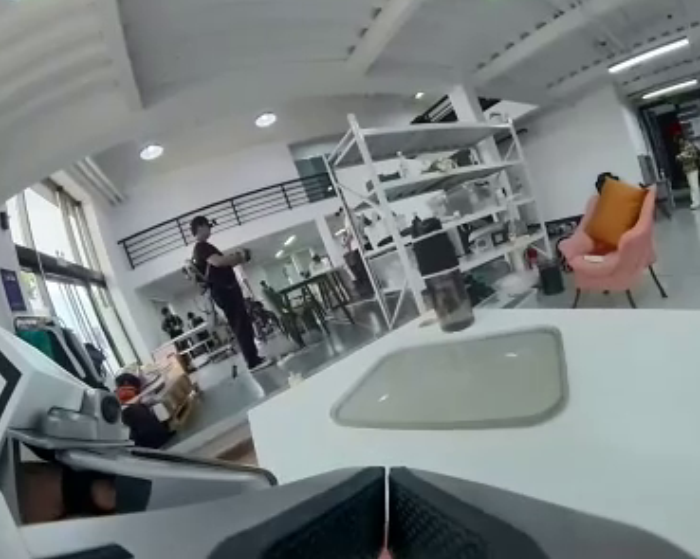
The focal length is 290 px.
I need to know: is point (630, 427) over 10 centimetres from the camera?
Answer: yep
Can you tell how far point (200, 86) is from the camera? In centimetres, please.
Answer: That's 216.2 centimetres.
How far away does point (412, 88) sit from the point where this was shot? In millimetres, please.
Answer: Around 3076 millimetres.
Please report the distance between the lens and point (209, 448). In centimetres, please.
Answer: Depth: 184.1 centimetres.
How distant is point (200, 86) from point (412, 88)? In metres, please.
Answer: Looks like 2.234 metres.
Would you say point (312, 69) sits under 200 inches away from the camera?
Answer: yep
